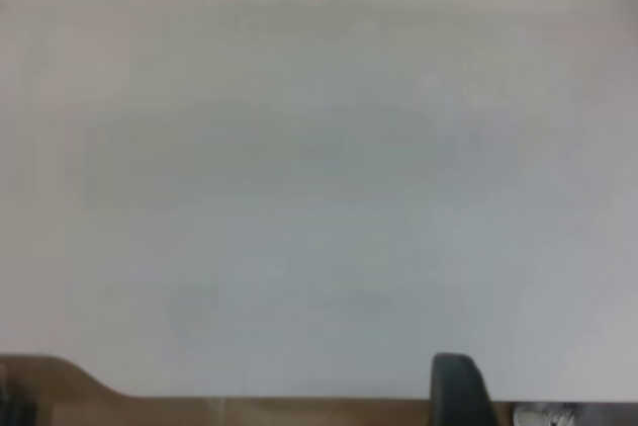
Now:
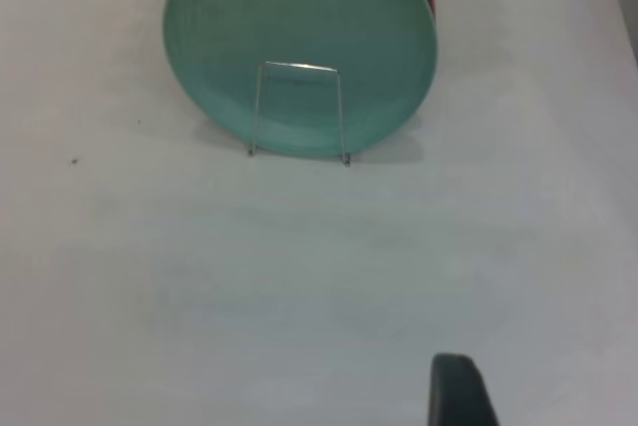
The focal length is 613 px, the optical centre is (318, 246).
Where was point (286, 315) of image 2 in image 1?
[261, 182]
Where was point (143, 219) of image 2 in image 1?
[86, 77]
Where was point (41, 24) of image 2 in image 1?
out of view
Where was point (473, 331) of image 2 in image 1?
[467, 185]
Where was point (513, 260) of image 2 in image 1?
[513, 99]
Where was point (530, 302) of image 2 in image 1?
[530, 147]
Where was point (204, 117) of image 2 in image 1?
out of view
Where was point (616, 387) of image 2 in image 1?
[619, 235]
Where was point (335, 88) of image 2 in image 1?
out of view
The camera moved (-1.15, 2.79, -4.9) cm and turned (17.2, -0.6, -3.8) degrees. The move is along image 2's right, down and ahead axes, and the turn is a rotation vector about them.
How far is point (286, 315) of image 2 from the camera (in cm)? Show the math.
In image 1: (261, 182)
Lens distortion: small
Without the rotation = (261, 182) rotated by (-17.2, 0.6, 3.8) degrees = (265, 364)
Parallax in y = 364 - 315 = 49 px
Pixels from centre = 364 - 246 = 118 px
Depth = (focal length * move down - pixels from centre * move ahead) / parallax = (613 * 2.79 - 118 * (-4.9)) / 49 = (1710.27 - (-578.2)) / 49 = 2288.47 / 49 = 46.7 cm
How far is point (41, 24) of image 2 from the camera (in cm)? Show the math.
In image 1: out of view, so can't triangulate
Depth by eye: about 61.0 cm
